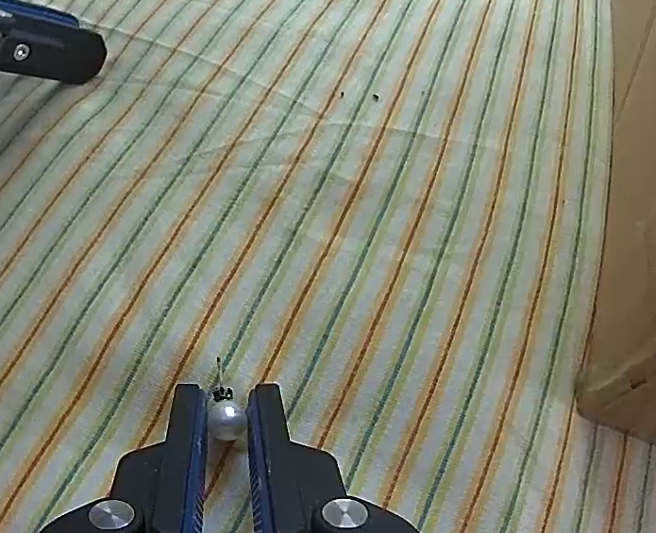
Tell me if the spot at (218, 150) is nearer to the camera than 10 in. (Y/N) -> Y
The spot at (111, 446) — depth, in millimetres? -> 119 mm
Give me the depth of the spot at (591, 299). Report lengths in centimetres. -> 14.9 cm
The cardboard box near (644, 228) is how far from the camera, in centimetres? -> 12.3 cm
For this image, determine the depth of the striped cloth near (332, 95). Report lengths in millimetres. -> 173 mm
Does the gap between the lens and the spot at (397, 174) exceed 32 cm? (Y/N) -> N
